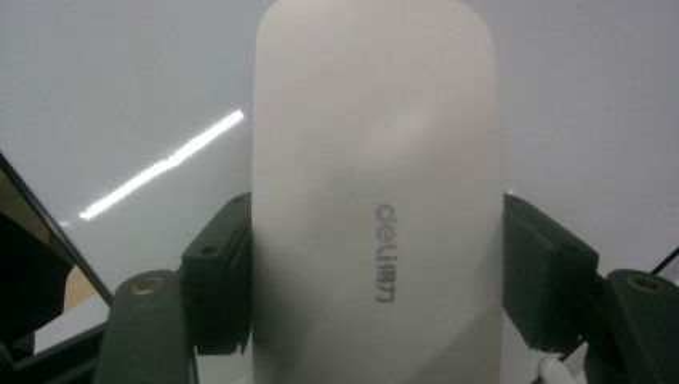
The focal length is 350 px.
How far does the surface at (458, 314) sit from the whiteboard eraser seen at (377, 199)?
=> 35 millimeters
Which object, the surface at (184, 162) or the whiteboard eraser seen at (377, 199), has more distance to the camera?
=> the surface at (184, 162)
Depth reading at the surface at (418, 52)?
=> 86 millimeters
